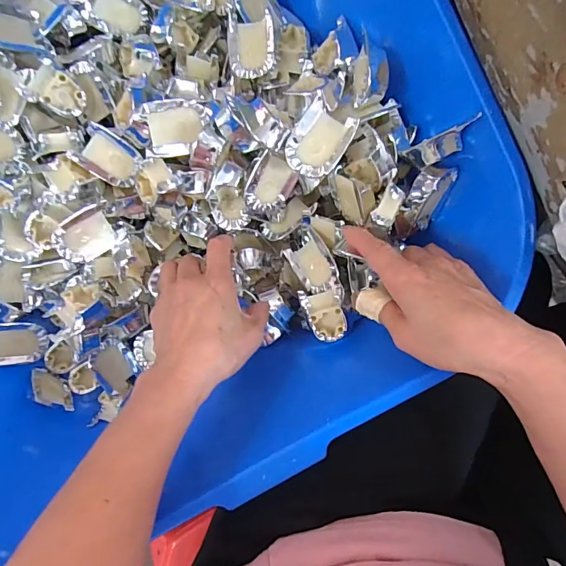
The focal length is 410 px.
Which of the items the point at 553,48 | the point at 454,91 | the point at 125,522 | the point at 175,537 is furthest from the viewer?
the point at 175,537

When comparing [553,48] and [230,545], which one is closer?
[553,48]

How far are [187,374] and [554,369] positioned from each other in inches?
8.62

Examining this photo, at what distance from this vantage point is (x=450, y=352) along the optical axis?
249 mm

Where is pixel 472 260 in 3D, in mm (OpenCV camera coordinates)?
(152, -18, 327)

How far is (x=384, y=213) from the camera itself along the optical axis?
12.05 inches

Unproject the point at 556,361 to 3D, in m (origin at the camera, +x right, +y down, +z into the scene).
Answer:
(0.154, 0.044, 0.230)

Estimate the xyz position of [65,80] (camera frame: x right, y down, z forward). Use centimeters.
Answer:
(-17.8, -16.5, 32.9)

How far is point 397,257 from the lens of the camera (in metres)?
0.282

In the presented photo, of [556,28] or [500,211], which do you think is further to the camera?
[500,211]

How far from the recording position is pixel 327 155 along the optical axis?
0.992ft

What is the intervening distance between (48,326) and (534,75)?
0.453 metres

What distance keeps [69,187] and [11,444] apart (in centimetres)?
22.8

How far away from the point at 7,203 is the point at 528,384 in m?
0.390

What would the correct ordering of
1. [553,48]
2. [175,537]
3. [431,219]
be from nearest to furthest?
[553,48] → [431,219] → [175,537]

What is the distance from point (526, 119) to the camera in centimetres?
28.5

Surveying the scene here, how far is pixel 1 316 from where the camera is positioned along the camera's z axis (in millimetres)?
380

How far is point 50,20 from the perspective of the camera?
1.183 feet

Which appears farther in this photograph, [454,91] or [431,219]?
[431,219]

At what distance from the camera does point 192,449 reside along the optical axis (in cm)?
31.9

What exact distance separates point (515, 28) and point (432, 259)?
6.10 inches

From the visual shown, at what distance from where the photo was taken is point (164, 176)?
32.4 centimetres

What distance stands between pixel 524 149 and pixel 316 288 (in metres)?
0.190
